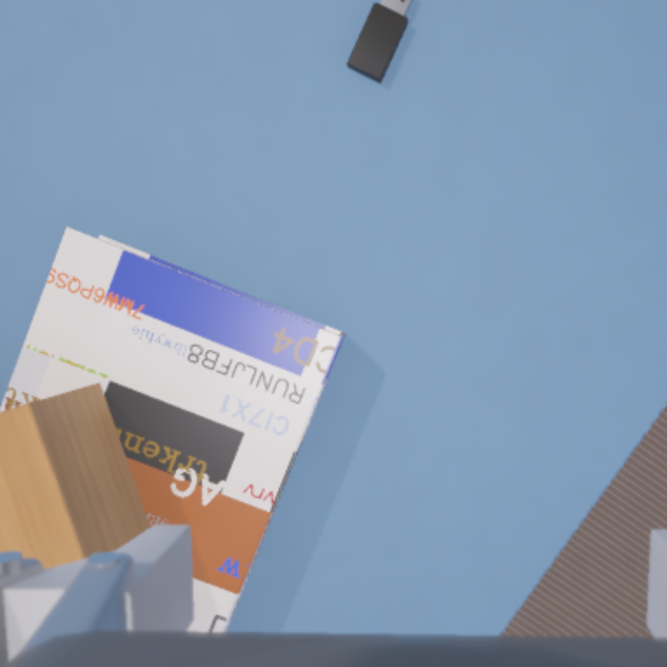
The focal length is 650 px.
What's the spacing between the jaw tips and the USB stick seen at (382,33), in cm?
About 25.7 cm

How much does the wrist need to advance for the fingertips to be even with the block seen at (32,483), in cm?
About 10.0 cm

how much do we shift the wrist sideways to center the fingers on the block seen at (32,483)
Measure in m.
0.132 m to the left

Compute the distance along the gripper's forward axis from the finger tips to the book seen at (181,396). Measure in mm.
About 161 mm

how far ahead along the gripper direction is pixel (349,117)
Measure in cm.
About 20.3 cm

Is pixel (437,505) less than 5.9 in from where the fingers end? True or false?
False

